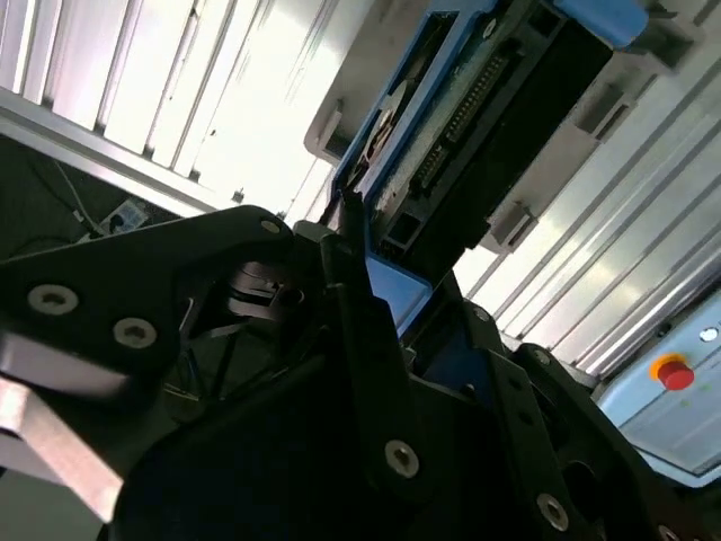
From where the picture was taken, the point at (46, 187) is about 1.22 metres away.
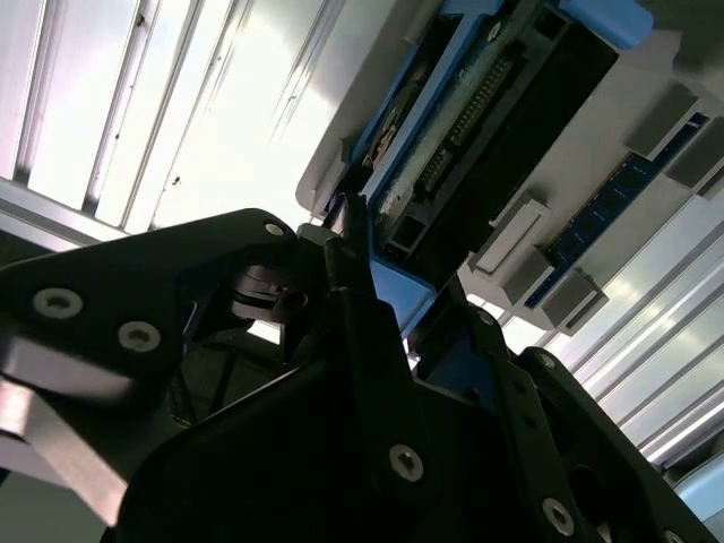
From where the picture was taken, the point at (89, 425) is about 0.06 metres away.
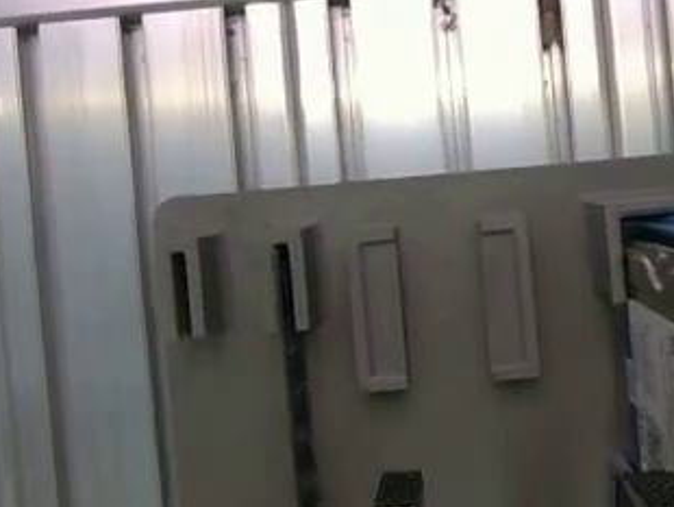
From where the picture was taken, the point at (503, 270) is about 0.31 metres away.
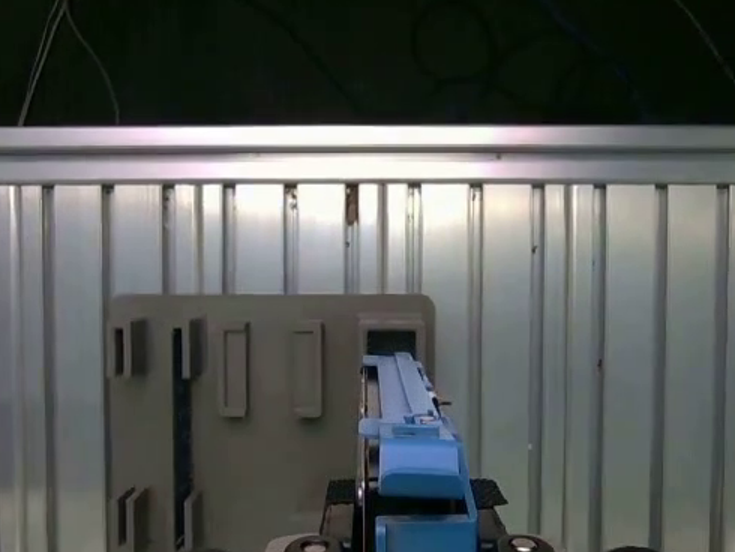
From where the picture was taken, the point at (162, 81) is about 1.21 metres away.
